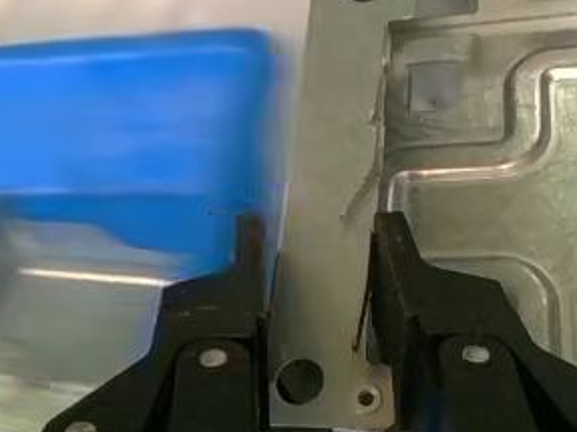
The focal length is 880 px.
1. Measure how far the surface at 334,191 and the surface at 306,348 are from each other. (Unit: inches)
I get 1.3 in.
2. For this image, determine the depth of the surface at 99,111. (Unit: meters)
0.353 m from the camera.
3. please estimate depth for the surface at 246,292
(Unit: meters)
Approximately 0.140 m.
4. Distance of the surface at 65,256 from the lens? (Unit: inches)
13.5 in from the camera.
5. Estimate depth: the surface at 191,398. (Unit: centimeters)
Estimated at 11.3 cm.
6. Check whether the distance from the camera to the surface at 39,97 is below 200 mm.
No.
